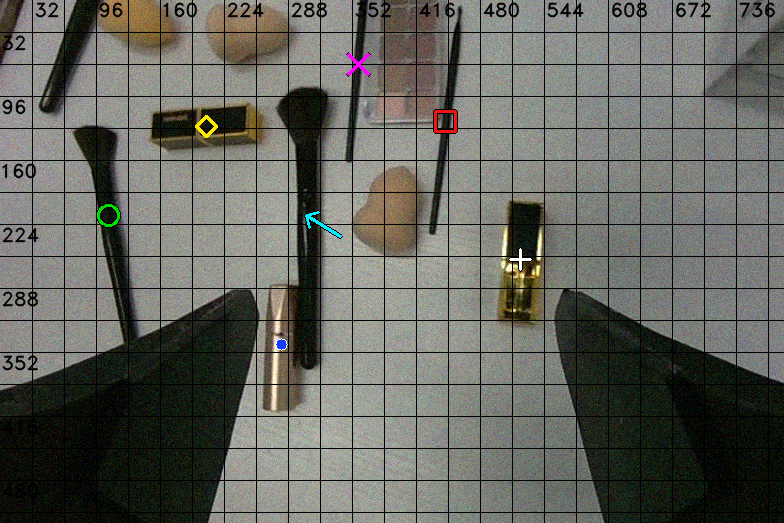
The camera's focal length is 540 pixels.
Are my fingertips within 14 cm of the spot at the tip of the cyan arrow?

No

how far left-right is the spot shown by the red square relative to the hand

2.7 cm right

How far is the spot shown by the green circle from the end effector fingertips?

About 32.0 cm

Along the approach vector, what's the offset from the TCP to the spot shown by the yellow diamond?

About 21.2 cm

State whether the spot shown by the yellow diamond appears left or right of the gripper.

Left

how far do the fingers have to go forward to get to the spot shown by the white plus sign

About 11.6 cm

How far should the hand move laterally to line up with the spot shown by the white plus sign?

7.0 cm right

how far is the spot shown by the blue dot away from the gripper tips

About 21.9 cm

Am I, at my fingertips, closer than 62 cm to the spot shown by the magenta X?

Yes

